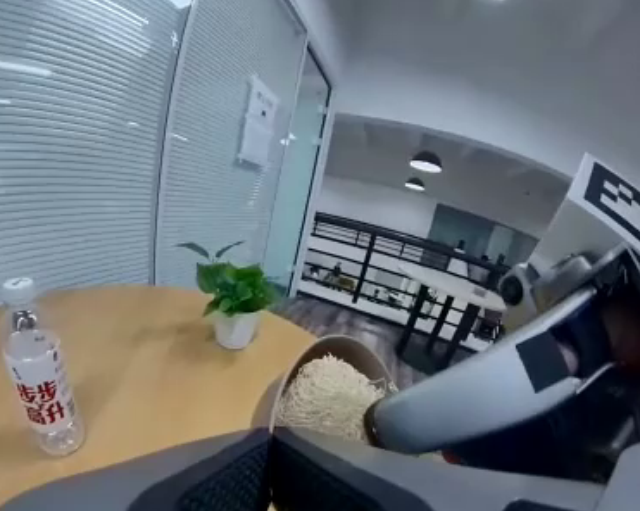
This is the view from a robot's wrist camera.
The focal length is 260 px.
* **true distance the bowl at (357, 361) to the surface at (112, 235):** 3 ft
* **farther object (the bowl at (357, 361) | the surface at (112, 235)):** the surface at (112, 235)
* **lens-to-surface at (413, 121) distance:** 9 ft
* **point-to-point distance the surface at (278, 227)–the surface at (413, 121):** 6 ft
